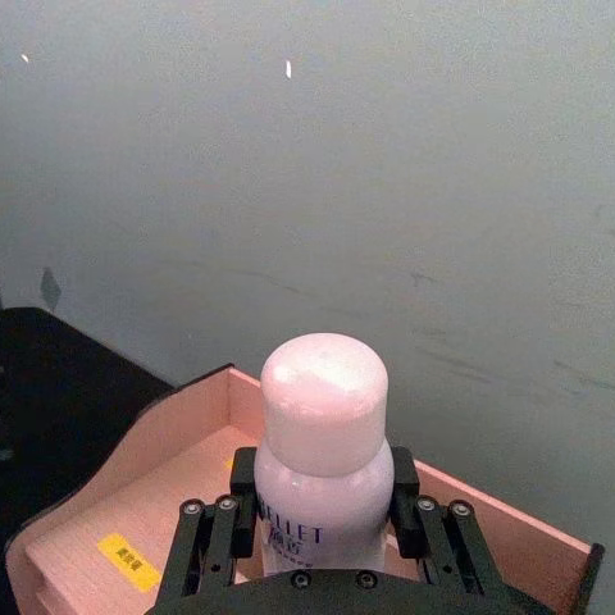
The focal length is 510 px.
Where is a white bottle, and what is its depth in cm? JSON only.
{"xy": [323, 468], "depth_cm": 12.9}
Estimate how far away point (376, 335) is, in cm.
42.0
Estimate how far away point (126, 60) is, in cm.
51.6
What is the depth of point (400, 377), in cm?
41.6
